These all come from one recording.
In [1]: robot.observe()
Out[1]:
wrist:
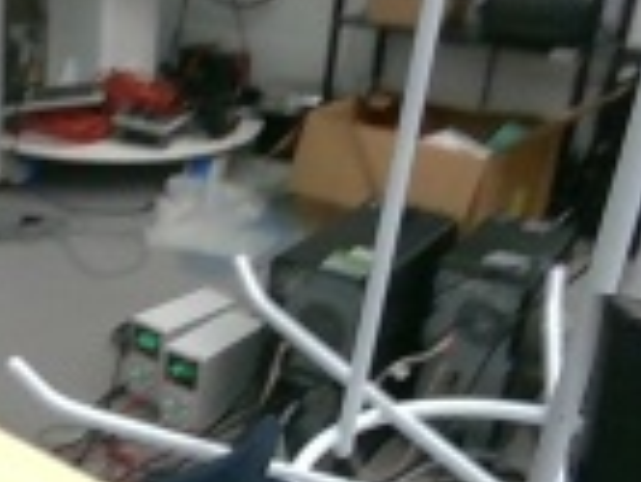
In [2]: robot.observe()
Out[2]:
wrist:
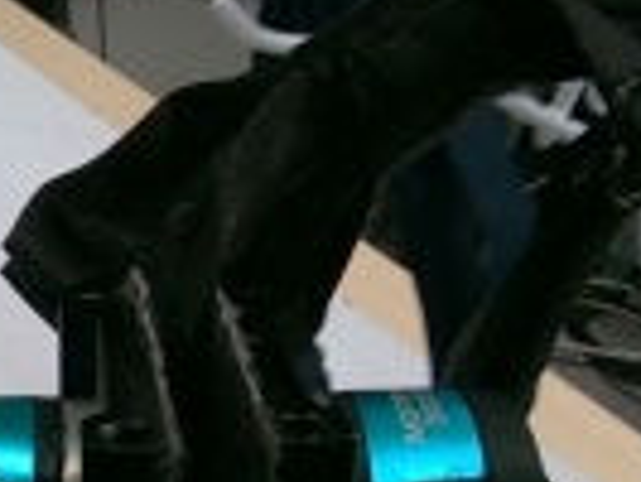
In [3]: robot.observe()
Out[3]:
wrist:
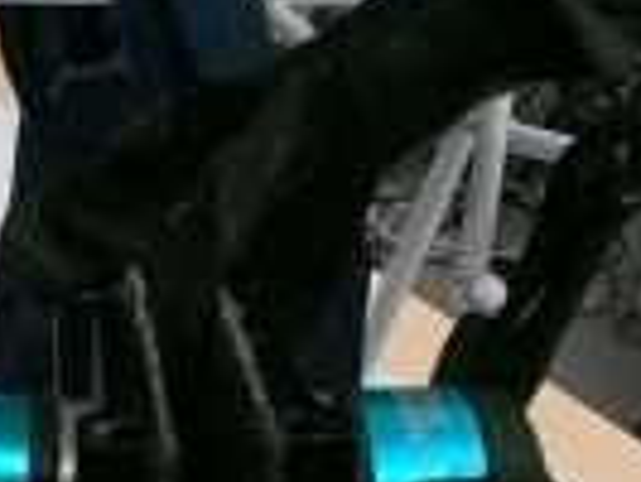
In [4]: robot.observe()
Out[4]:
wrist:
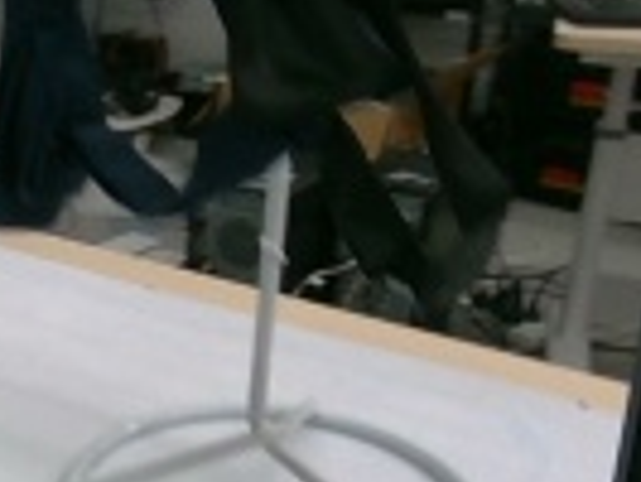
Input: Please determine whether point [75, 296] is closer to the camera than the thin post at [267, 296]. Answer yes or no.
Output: No
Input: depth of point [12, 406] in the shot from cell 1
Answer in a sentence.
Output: Point [12, 406] in the shot from cell 1 sits about 1.85 meters away.
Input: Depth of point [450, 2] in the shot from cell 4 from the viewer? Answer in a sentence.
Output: It's roughly 3.12 meters from the lens.
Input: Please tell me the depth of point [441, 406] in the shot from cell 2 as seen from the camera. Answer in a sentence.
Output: The depth is 0.09 meters.
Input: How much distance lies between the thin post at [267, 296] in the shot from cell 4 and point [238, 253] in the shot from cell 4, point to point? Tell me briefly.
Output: Approximately 1.44 meters.
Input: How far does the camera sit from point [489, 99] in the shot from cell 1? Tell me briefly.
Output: Close to 3.25 meters.
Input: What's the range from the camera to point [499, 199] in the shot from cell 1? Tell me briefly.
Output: 2.60 meters or so.
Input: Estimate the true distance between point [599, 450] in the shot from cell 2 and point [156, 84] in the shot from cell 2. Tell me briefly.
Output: Looks like 1.84 meters.
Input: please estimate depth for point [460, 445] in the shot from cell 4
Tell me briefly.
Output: Estimated at 0.40 meters.
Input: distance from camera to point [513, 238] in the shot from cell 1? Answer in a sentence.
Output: It's roughly 1.93 meters from the lens.
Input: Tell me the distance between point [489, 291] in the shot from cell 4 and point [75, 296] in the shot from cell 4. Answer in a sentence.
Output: The distance is about 1.84 meters.
